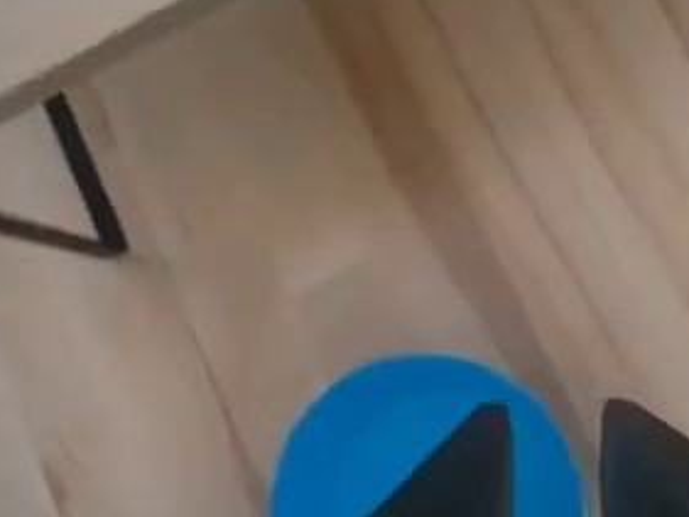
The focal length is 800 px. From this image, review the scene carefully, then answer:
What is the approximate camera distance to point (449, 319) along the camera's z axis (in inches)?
13.61

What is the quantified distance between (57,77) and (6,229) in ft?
0.299

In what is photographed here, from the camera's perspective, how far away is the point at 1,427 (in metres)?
0.396

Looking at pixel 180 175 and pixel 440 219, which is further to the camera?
pixel 180 175

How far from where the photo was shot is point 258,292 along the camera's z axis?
372 mm

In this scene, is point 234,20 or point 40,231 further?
point 234,20

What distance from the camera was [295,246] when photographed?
37.1cm

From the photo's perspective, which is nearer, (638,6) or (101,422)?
(638,6)

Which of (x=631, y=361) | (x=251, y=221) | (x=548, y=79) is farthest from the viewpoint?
(x=251, y=221)

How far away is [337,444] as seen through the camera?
0.349 m

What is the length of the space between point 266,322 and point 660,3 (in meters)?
0.227

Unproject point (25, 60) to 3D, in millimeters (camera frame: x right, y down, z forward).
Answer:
(-88, -56, 246)

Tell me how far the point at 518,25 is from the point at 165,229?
0.188 m

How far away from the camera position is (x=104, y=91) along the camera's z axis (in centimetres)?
41.1

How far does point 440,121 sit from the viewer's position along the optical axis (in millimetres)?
362

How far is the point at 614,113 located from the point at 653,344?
0.103 metres

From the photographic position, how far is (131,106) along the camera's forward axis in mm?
407

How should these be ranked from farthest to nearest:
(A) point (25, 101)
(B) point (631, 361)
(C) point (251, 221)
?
1. (C) point (251, 221)
2. (B) point (631, 361)
3. (A) point (25, 101)

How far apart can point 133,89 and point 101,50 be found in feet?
0.551

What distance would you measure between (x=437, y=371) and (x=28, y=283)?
20.0cm

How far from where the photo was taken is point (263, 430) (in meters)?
0.361

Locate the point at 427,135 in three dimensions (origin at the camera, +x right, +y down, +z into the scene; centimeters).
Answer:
(3.9, -5.5, 36.2)

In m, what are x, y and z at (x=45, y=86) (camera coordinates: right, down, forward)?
(-0.084, -0.049, 0.250)
